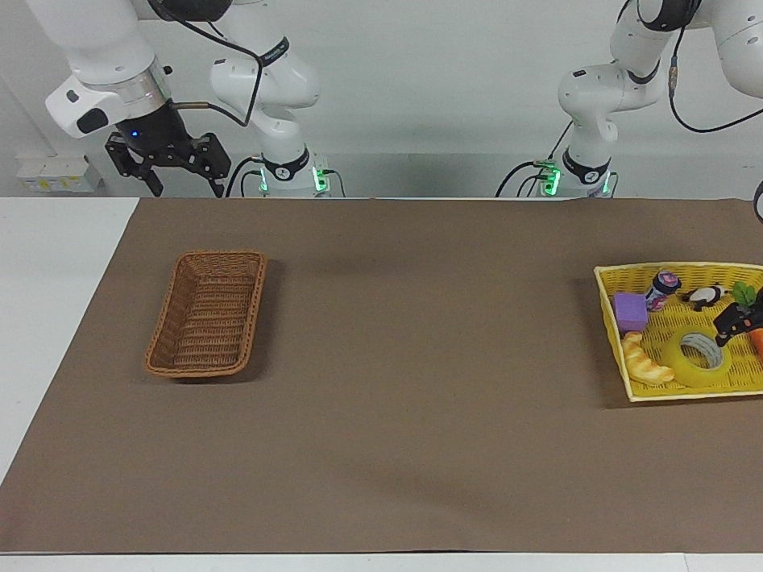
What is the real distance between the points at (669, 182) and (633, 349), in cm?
137.7
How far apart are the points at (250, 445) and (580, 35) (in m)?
1.496
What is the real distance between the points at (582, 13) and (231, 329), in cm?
135.4
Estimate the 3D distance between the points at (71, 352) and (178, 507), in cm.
41.1
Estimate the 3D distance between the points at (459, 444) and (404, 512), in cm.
15.1
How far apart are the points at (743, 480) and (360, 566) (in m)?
0.661
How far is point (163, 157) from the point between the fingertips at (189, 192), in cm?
8.2
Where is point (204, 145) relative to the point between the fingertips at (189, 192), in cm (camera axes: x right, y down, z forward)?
6.3, -4.2, -9.2
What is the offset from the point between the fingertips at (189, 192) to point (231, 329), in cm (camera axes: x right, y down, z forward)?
-4.1, 22.6, 26.3
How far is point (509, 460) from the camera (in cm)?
86.6
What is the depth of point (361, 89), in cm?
168.7
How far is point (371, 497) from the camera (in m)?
0.819
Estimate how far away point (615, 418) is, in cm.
91.4
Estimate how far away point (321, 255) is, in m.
1.137
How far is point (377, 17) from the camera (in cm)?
149.4
